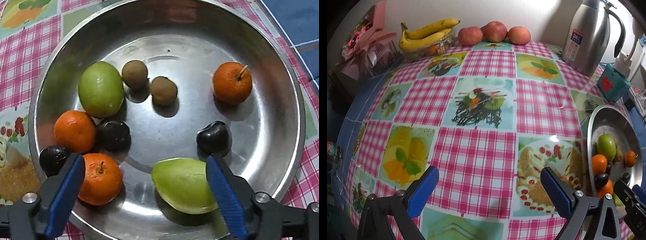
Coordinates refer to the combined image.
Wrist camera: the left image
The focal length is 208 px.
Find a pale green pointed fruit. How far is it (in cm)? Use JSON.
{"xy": [184, 185], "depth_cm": 12.3}
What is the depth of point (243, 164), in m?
0.150
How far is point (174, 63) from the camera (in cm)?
19.6
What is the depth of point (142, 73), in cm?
17.1
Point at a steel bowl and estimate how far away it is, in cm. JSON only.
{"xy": [169, 5], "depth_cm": 19.5}
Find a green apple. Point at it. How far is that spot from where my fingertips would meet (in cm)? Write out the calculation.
Where the fingertips would meet: pixel (145, 159), depth: about 12.9 cm
Green apple: pixel (101, 90), depth: about 15.5 cm
Ahead = object depth - fingertip depth = 15.5 - 12.9 = 2.6 cm
Right of the fingertips: about -3.3 cm
Down from the fingertips: about -4.6 cm
Straight-line distance = sqrt(ahead^2 + right^2 + down^2) = sqrt(2.6^2 + (-3.3)^2 + (-4.6)^2) = 6.2 cm
